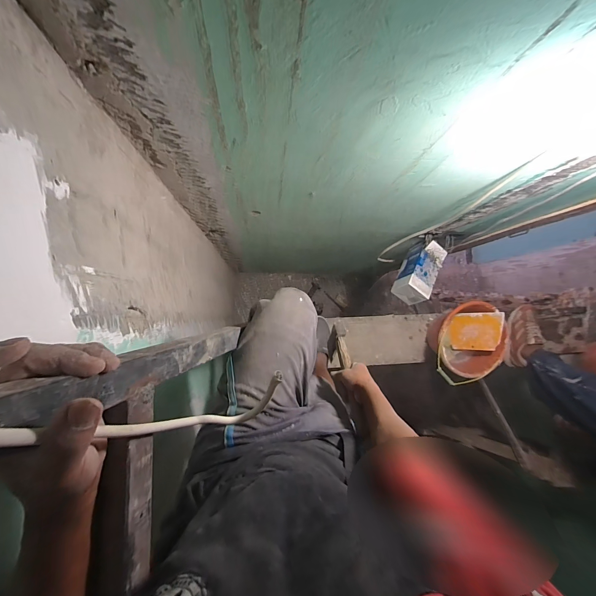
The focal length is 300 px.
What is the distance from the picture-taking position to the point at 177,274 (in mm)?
835

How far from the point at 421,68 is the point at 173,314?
721 mm

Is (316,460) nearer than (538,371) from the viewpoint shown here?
Yes

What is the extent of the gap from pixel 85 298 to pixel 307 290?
2102mm

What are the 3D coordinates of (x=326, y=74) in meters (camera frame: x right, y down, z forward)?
(0.036, -0.282, 0.379)

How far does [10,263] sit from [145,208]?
1.181 feet

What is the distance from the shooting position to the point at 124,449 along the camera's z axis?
273 millimetres

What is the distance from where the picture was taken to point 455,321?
4.173 feet

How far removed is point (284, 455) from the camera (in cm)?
47.2

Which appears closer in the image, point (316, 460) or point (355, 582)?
point (355, 582)

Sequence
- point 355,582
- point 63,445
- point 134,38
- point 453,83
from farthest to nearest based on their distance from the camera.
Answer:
point 453,83, point 134,38, point 355,582, point 63,445

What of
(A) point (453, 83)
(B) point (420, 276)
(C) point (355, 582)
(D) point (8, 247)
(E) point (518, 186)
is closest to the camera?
(C) point (355, 582)

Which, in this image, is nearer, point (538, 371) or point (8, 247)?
point (8, 247)

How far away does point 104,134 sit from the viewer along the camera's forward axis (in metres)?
0.454

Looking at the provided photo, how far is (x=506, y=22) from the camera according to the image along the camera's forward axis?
0.307 m

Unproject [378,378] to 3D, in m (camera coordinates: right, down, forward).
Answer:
(0.671, 0.669, 2.482)

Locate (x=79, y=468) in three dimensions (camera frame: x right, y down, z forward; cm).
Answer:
(-14.9, 11.7, 20.7)

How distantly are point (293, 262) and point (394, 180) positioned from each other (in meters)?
1.698

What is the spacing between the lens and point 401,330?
138.9 cm

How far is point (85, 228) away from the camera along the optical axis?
40.2 centimetres

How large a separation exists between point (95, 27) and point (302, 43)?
0.737ft

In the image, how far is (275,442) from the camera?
1.657 feet

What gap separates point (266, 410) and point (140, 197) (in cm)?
46.4
